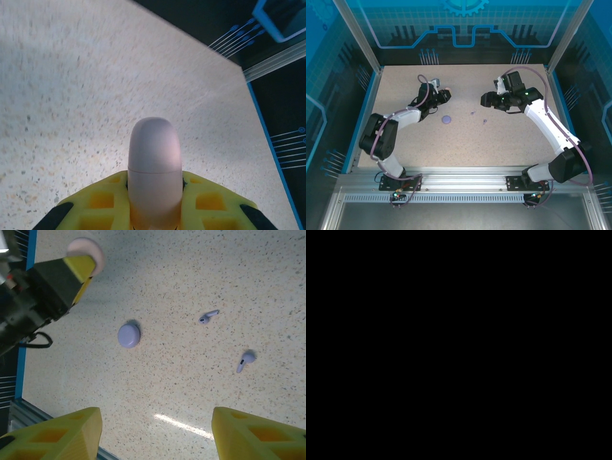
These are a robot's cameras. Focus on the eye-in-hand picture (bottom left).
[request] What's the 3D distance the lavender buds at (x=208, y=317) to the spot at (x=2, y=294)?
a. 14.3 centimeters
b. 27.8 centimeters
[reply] b.
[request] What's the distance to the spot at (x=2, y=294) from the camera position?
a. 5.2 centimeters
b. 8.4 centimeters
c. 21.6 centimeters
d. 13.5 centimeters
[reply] c.
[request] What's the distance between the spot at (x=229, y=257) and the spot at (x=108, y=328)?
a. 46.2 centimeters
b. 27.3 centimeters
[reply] b.
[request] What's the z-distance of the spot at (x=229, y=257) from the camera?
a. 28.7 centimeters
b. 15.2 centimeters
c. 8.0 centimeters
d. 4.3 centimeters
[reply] a.
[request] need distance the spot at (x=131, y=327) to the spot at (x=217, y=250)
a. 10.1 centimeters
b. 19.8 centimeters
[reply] b.
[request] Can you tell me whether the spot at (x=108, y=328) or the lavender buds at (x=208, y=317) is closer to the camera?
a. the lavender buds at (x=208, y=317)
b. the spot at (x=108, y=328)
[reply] a.
